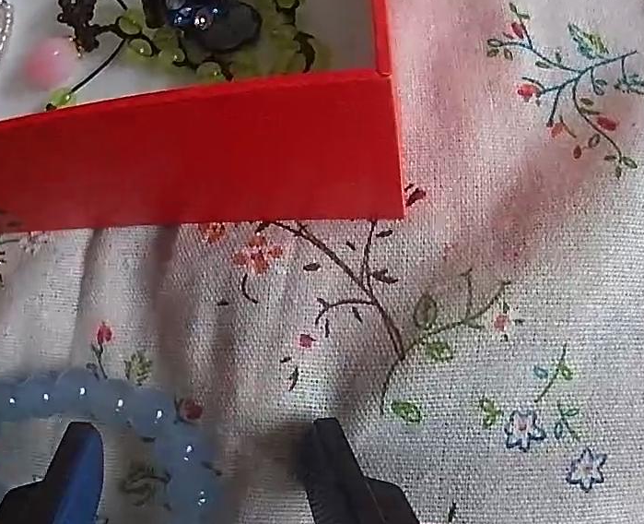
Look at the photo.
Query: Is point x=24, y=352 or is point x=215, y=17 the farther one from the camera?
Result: Point x=24, y=352.
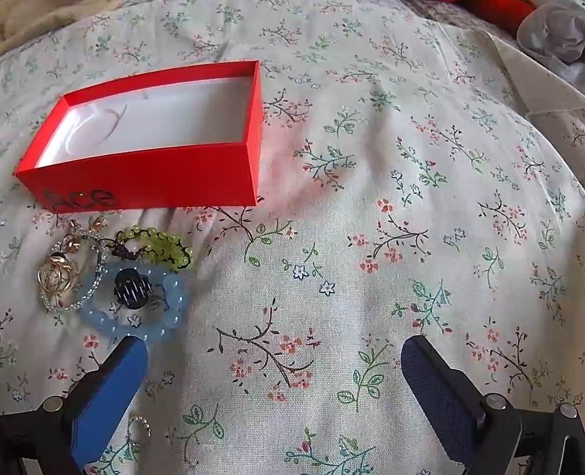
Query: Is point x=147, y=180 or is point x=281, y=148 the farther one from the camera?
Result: Point x=281, y=148.
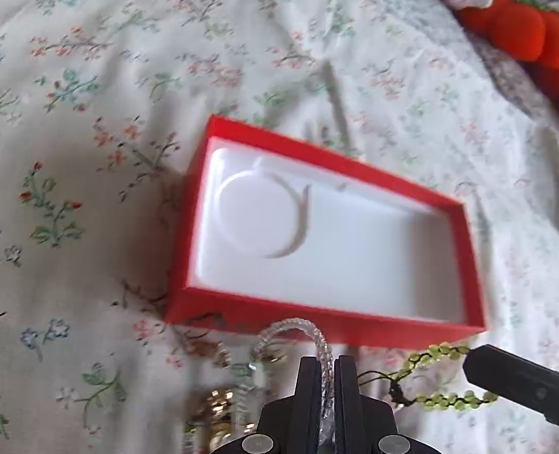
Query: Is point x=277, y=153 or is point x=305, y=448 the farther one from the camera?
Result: Point x=277, y=153.
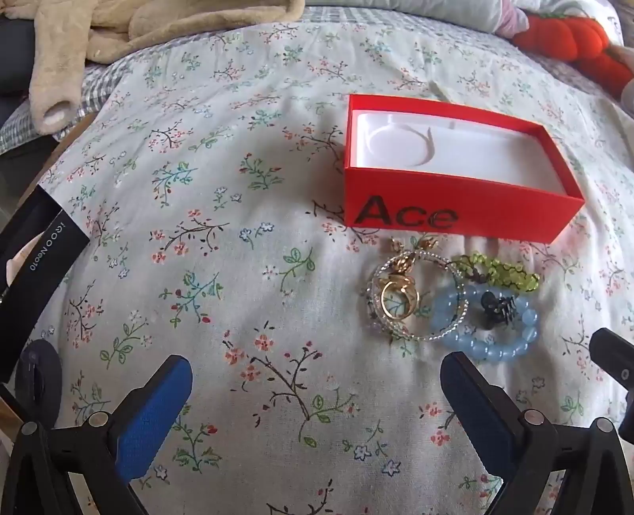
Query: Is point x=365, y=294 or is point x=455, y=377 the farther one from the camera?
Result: Point x=365, y=294.
